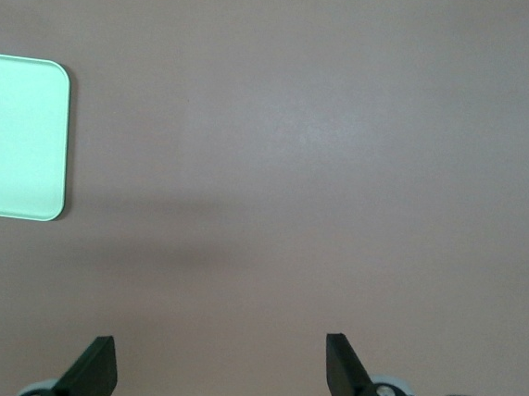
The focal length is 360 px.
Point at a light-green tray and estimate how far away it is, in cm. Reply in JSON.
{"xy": [6, 101], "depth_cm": 59.1}
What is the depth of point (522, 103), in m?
0.593
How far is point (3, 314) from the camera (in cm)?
64.4
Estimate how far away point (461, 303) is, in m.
0.641
